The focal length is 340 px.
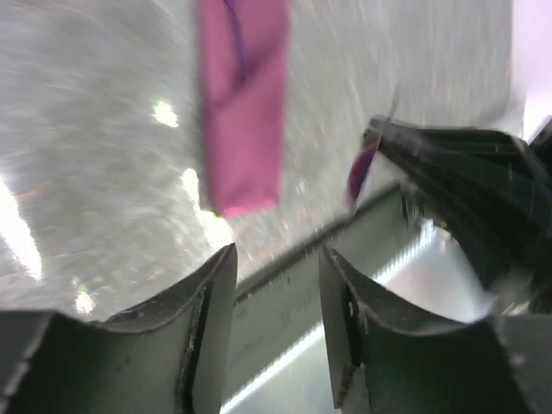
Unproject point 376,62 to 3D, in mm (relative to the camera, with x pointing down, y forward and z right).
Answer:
(-188, 432, 123)

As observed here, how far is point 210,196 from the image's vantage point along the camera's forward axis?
0.344 meters

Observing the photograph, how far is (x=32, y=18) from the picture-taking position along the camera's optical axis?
0.776 feet

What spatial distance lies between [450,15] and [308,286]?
1.470 feet

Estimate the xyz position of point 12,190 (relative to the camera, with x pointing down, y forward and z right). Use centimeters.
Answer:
(-1.4, 25.2, -20.2)

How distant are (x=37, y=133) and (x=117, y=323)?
0.839 ft

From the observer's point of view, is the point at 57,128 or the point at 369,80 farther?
the point at 369,80

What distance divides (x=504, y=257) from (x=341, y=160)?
0.301 metres

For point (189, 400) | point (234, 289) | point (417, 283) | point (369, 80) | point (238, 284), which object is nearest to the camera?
point (189, 400)

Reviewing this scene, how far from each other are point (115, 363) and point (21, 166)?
271 millimetres

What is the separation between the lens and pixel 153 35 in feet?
0.924

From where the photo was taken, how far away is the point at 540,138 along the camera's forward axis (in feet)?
0.603

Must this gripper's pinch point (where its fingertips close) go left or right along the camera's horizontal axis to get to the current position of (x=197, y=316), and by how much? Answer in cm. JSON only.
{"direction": "left", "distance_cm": 1.8}

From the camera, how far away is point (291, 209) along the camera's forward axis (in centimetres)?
40.8

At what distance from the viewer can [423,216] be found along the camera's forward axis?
562 millimetres

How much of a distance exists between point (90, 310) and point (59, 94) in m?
0.185

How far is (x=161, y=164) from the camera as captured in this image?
0.310 metres

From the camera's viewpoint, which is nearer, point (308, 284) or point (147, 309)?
point (147, 309)

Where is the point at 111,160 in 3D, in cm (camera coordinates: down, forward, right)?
(-4.0, 28.5, -14.4)

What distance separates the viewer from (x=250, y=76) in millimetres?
320

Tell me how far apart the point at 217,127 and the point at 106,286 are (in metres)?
0.178

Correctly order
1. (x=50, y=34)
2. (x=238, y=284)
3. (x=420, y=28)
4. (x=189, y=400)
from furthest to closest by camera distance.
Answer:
(x=420, y=28)
(x=238, y=284)
(x=50, y=34)
(x=189, y=400)

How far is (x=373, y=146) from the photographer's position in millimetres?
202

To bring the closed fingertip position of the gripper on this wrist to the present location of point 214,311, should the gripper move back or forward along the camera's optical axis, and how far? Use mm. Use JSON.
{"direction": "back", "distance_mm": 50}

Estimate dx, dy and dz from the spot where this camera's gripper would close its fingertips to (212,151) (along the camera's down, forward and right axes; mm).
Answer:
(-72, 166, -62)

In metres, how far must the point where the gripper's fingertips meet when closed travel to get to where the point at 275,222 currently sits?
0.249

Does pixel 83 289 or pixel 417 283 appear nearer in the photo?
pixel 83 289
